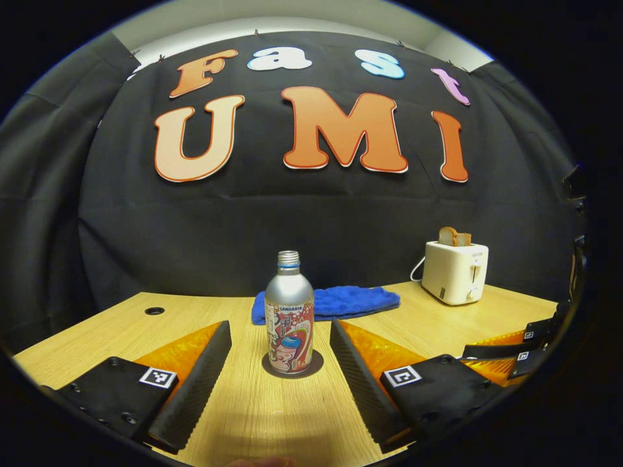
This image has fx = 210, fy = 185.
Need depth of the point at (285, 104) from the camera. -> ~49 cm
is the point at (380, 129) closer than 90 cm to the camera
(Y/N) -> Y
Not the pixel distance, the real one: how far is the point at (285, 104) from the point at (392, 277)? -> ~68 cm
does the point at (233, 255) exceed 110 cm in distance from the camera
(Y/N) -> N
